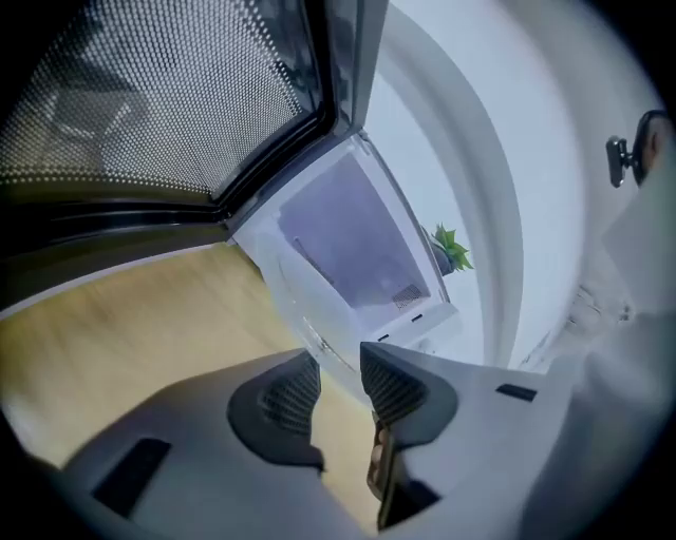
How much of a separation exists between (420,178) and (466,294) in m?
0.602

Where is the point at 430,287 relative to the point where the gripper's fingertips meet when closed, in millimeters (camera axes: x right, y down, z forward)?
(160, -20, 158)

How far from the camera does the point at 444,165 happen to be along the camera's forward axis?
451mm

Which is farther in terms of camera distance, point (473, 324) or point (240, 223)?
point (473, 324)

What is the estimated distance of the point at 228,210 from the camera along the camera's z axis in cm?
14.9

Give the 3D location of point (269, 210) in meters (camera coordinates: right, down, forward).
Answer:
(-0.100, -0.086, 0.214)

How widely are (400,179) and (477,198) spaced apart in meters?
0.363

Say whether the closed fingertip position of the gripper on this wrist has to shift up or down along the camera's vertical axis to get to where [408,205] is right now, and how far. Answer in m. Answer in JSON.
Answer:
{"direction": "up", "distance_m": 0.146}

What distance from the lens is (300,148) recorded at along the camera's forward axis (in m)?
0.130

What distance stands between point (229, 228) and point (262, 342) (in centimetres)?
14.8

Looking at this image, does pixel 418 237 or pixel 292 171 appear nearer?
pixel 292 171

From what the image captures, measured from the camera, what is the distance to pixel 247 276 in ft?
0.720

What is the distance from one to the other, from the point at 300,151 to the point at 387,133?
0.471 metres

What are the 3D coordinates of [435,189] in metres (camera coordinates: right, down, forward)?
(0.347, -0.288, 0.485)

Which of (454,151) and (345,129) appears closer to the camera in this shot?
(345,129)

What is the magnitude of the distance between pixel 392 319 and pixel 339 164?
0.945ft

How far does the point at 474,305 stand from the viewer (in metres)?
0.706

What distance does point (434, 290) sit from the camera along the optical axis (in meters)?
0.271

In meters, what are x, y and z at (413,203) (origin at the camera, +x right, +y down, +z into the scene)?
(0.261, -0.232, 0.503)

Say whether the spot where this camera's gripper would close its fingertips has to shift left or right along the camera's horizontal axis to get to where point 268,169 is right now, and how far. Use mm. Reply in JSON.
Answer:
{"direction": "left", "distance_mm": 78}

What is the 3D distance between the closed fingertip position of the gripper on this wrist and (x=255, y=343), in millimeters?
133

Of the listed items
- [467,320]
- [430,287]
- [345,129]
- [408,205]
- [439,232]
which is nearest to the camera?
[345,129]

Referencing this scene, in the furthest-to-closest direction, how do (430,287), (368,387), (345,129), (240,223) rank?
(430,287)
(240,223)
(345,129)
(368,387)

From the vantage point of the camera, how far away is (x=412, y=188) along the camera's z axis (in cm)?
48.3

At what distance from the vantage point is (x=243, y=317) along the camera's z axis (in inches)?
7.02

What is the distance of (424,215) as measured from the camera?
521 millimetres

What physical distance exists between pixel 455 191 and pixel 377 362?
2.227ft
